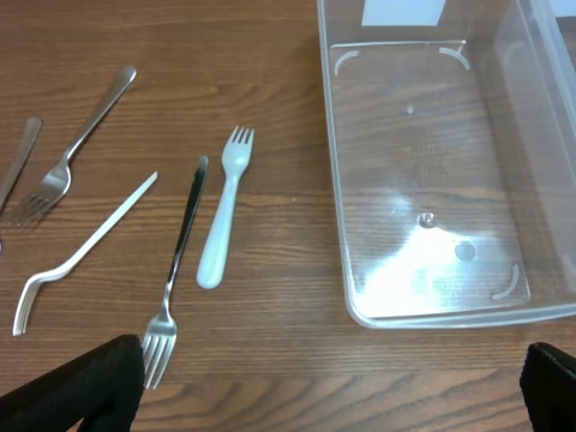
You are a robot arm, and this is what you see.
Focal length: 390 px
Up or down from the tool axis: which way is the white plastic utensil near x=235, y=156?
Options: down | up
down
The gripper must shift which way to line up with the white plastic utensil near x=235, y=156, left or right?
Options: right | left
left
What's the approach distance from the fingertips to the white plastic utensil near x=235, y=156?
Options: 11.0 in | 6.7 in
11.0 in
